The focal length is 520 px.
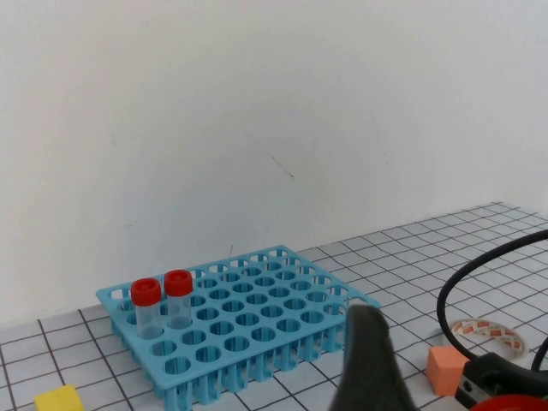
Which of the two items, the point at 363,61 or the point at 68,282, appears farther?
the point at 363,61

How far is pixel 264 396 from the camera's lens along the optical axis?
1.791 feet

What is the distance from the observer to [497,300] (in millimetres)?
757

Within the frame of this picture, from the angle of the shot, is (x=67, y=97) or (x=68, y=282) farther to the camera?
(x=68, y=282)

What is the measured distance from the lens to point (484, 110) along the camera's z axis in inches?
40.40

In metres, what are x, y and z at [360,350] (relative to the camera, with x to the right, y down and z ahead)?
(0.015, 0.024, 0.090)

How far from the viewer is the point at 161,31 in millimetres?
641

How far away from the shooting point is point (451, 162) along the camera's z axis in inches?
40.48

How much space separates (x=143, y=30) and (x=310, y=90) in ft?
0.87

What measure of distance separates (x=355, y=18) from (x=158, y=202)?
0.40 m

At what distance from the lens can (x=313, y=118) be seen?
810mm

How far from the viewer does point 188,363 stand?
51.8 cm

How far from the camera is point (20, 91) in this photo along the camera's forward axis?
22.93 inches

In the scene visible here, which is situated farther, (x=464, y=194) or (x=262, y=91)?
(x=464, y=194)

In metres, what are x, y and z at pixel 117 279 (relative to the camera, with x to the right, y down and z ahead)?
(-0.217, 0.095, 0.721)

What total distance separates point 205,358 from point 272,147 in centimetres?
35.6

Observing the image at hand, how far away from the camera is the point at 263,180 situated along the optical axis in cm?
79.6

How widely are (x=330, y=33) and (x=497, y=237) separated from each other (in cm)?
50.3

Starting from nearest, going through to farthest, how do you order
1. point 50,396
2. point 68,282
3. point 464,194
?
point 50,396
point 68,282
point 464,194

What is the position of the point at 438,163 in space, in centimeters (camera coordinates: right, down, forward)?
(31.5, -9.0, 101.0)

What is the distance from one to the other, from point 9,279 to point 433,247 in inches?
26.37

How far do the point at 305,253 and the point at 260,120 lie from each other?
0.825 feet

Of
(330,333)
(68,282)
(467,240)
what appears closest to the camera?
(330,333)
